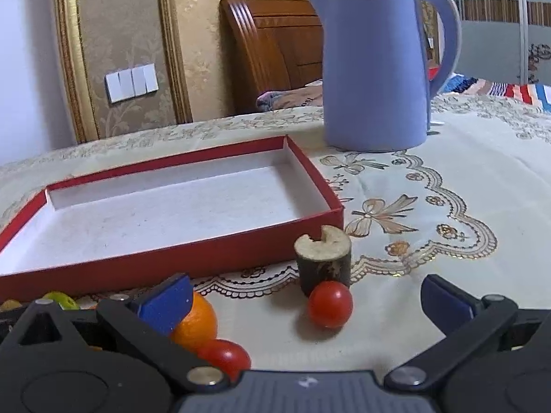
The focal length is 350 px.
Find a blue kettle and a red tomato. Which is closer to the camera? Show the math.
Blue kettle: at (377, 91), depth ≈ 41.3 cm
Red tomato: at (330, 301), depth ≈ 17.9 cm
Depths: 17.9 < 41.3
Closer to the camera: red tomato
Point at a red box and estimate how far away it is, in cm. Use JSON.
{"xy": [224, 209], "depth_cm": 32.1}
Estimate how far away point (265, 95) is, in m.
1.229
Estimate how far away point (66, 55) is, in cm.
76.3
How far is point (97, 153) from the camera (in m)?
0.579
